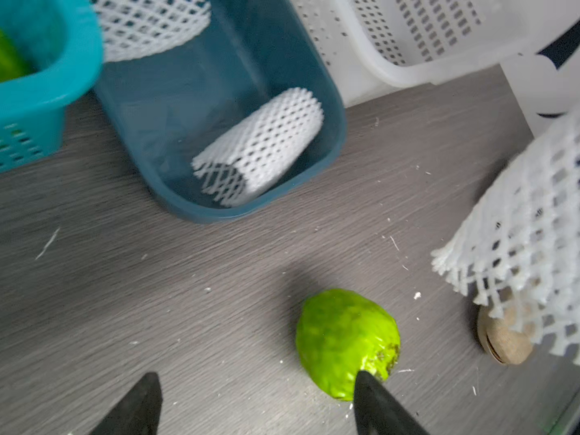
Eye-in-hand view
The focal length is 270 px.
Quick one: fingertip distance to the dark blue bin near (175, 97)? Tell me briefly.
Looks like 0.219 m.

